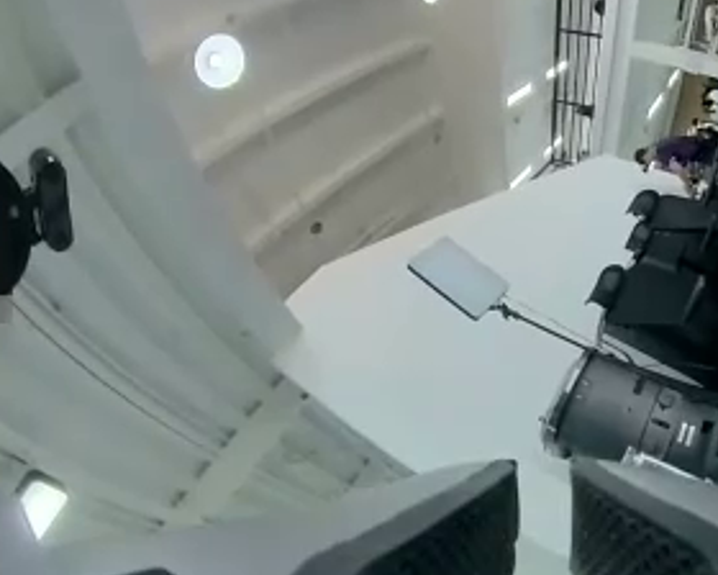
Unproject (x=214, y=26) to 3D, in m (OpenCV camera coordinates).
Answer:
(-2.134, -3.231, 4.811)

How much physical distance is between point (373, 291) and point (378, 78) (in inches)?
205.98

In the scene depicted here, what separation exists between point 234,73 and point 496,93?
16.627 feet

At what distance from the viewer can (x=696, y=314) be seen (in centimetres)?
129.6

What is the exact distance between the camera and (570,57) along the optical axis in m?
5.982

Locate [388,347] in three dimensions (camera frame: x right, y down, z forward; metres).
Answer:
(0.176, 0.383, 2.534)

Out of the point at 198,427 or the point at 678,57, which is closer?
the point at 198,427

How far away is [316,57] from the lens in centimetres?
597.1

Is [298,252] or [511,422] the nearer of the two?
[511,422]

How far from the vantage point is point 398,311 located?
2839 millimetres

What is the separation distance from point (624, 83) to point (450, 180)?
15.805 feet

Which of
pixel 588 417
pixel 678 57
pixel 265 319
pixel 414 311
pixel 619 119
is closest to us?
pixel 588 417

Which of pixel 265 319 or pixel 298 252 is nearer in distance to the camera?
pixel 265 319

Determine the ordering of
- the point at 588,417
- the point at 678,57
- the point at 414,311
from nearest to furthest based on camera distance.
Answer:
1. the point at 588,417
2. the point at 414,311
3. the point at 678,57

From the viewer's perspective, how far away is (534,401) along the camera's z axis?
75.43 inches

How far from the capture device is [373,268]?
353.5 cm

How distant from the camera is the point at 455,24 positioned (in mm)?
6500

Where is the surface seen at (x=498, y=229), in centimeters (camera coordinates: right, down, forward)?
(126.6, -54.8, 345.1)

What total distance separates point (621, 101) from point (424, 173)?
444.9cm

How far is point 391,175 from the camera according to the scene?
7.826 m

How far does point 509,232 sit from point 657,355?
1.826m

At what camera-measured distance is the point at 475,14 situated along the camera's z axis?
609.4 cm

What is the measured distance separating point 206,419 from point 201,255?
3.643ft
